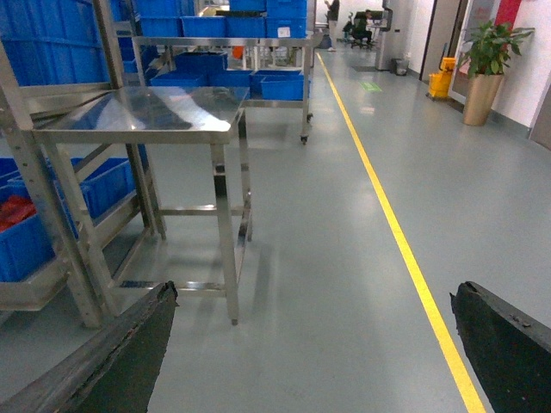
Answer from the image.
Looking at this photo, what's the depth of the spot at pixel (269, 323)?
Looking through the camera, the spot at pixel (269, 323) is about 53.8 inches away.
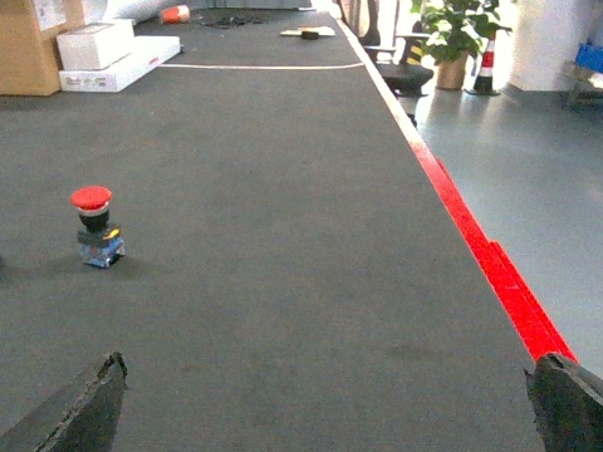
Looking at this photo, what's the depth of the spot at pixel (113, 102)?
Looking through the camera, the spot at pixel (113, 102) is about 43.7 inches away.
